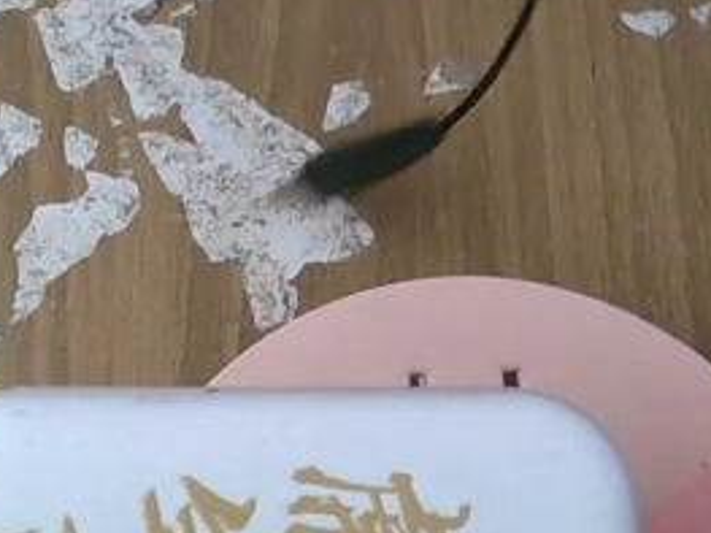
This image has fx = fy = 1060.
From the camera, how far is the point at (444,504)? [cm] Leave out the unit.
8.1
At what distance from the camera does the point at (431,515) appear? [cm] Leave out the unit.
8.0
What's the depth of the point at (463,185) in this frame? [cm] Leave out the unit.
18.6
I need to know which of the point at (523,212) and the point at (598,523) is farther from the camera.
point at (523,212)
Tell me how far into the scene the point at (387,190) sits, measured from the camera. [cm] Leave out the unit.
18.4
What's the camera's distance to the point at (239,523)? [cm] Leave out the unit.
7.8
